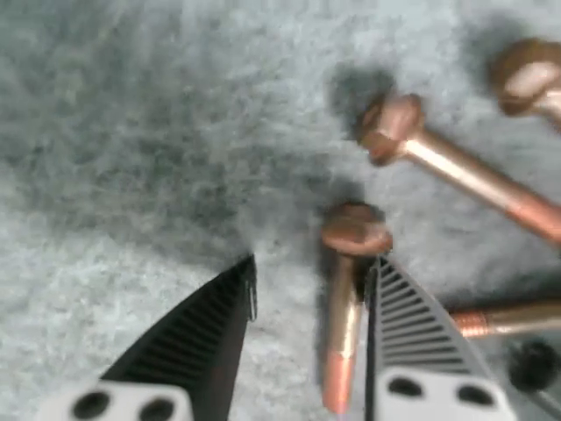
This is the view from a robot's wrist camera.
dist point (379, 140) to point (42, 174)?
(A) 44.6 cm
(B) 20.3 cm
(C) 9.3 cm
(D) 97.5 cm
Answer:
(C) 9.3 cm
distance camera point (554, 219)
(A) 7.5 cm
(B) 10.6 cm
Answer:
(B) 10.6 cm
depth of point (193, 140)
(A) 21.4 cm
(B) 10.8 cm
Answer:
(B) 10.8 cm
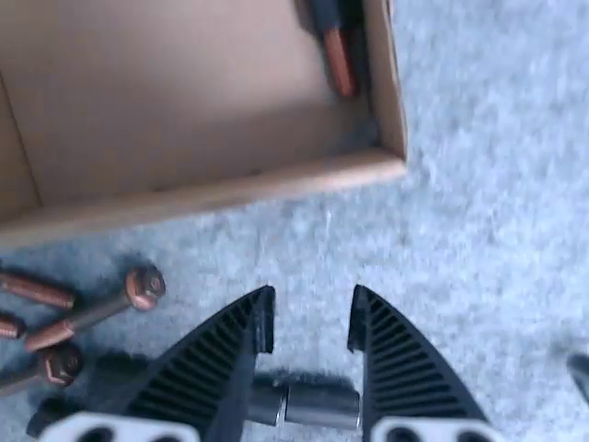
dist point (342, 143) to point (386, 343)?
(A) 23.9 cm
(B) 14.9 cm
(C) 5.8 cm
(D) 9.3 cm
Answer:
(D) 9.3 cm
distance camera point (490, 99)
(A) 17.0 cm
(B) 56.5 cm
(C) 31.0 cm
Answer:
(A) 17.0 cm
depth of point (258, 376)
(A) 10.0 cm
(B) 20.3 cm
Answer:
(B) 20.3 cm
